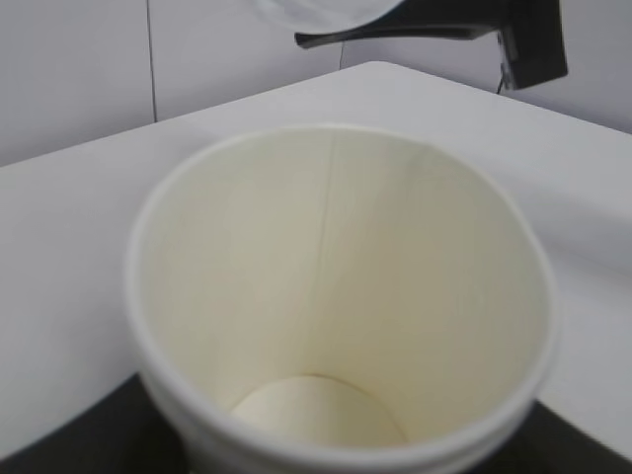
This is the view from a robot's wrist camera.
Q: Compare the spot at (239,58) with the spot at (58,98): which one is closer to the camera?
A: the spot at (58,98)
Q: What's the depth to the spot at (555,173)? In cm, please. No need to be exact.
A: approx. 44 cm
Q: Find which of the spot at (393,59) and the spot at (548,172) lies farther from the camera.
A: the spot at (393,59)
